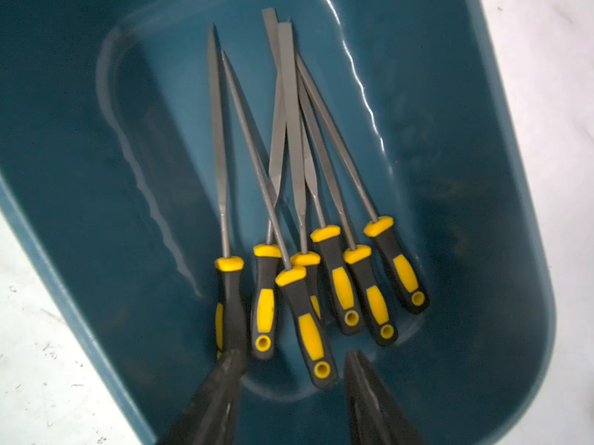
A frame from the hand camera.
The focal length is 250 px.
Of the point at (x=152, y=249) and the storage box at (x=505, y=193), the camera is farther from the point at (x=152, y=249).
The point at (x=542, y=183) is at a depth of 177 millimeters.
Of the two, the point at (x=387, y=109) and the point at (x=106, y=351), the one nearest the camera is the point at (x=106, y=351).
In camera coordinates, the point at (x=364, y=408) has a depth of 78 millimeters.
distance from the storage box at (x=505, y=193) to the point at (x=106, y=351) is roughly 156 millimeters
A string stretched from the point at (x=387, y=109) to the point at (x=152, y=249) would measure 145 millimeters.
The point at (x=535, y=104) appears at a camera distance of 171 millimeters.
